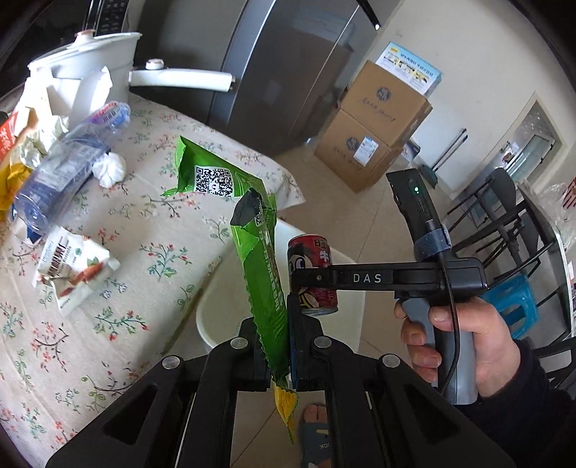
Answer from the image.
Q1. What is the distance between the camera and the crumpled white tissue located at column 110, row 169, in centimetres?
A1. The depth is 20.8 centimetres.

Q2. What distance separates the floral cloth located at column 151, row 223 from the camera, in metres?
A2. Roughly 0.219 metres from the viewpoint.

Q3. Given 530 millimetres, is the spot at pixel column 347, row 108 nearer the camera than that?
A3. no

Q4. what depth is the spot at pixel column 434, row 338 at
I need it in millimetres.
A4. 123 millimetres or so.

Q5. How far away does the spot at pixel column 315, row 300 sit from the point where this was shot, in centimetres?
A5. 15.5 centimetres or so.

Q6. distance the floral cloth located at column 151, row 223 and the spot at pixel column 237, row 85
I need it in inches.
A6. Approximately 15.4 inches.

